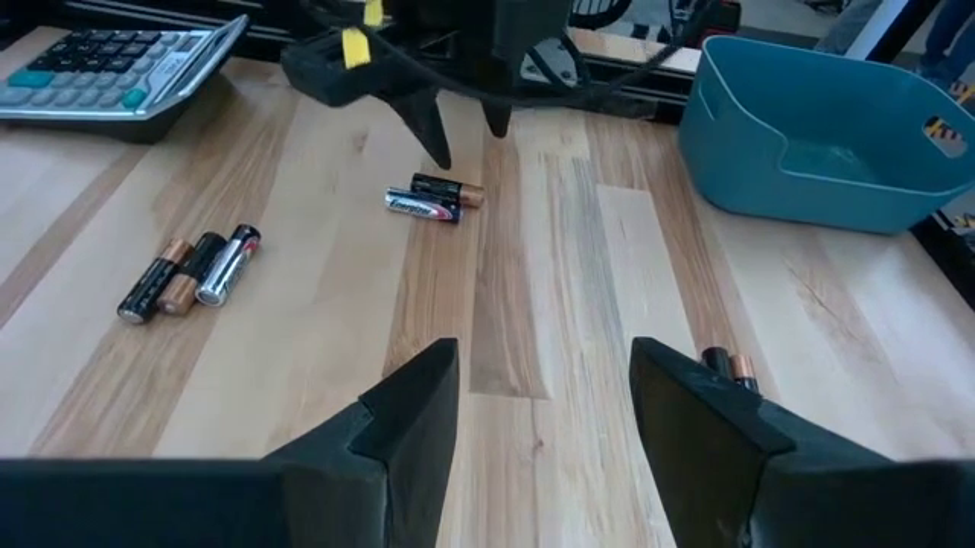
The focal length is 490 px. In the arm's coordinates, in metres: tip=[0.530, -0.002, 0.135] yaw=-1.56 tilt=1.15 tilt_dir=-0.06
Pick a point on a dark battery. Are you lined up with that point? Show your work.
Dark battery: pixel (462, 192)
Where the gripper would land if it went straight down: (473, 545)
Offset right in the image: about -0.017 m
Offset up in the image: about 0.207 m
Image right, in the arm's axes = (cos(yaw), sin(yaw)) = (cos(-1.56), sin(-1.56)) = (0.011, -1.000)
Image up, in the arm's axes = (-sin(yaw), cos(yaw)) = (1.000, 0.011)
Move = offset right * image right + offset up * image up = -0.017 * (0.011, -1.000) + 0.207 * (1.000, 0.011) = (0.207, 0.019) m
New position = tip + move = (0.530, -0.002) + (0.207, 0.019) = (0.737, 0.017) m
Distance to move = sqrt(0.207^2 + 0.019^2) = 0.208 m
Lined up (within 0.02 m)? 0.208 >= 0.02, so no
